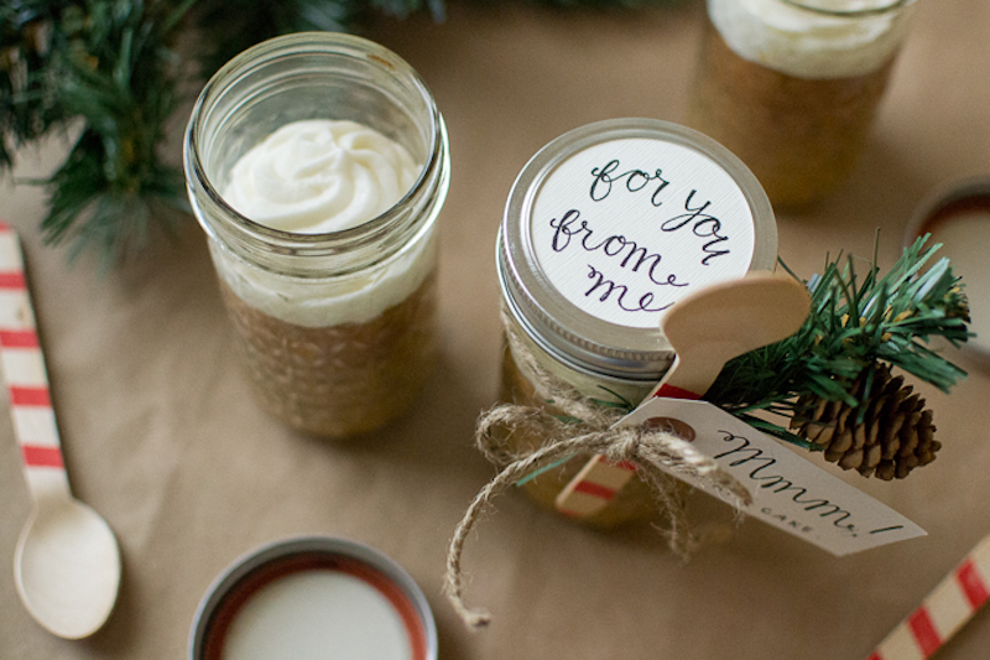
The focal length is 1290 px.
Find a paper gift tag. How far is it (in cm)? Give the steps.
Pixel: (782, 482)
Edges: (644, 403), (916, 536)
Size in pixels = √((916 − 644)² + (536 − 403)²) = 303 px
Actual size ≈ 8.3 cm
Depth = focal length × actual size ÷ size in pixels = 1290 × 8.3 ÷ 303 = 35.3 cm
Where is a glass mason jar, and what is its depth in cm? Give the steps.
Pixel: (616, 271)
Edges: (524, 487), (676, 126)
Size in pixels = √((676 − 524)² + (487 − 126)²) = 392 px
Actual size ≈ 10.4 cm
Depth = focal length × actual size ÷ size in pixels = 1290 × 10.4 ÷ 392 = 34.2 cm
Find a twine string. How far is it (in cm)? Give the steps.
Pixel: (573, 445)
Edges: (479, 492), (709, 457)
Size in pixels = √((709 − 479)² + (492 − 457)²) = 233 px
Actual size ≈ 6.3 cm
Depth = focal length × actual size ÷ size in pixels = 1290 × 6.3 ÷ 233 = 34.9 cm
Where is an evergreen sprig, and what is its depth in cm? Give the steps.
Pixel: (853, 338)
Edges: (719, 405), (959, 284)
Size in pixels = √((959 − 719)² + (405 − 284)²) = 269 px
Actual size ≈ 7.0 cm
Depth = focal length × actual size ÷ size in pixels = 1290 × 7.0 ÷ 269 = 33.6 cm
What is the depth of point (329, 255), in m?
0.35
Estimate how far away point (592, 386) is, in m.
0.34
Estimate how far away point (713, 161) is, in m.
0.35
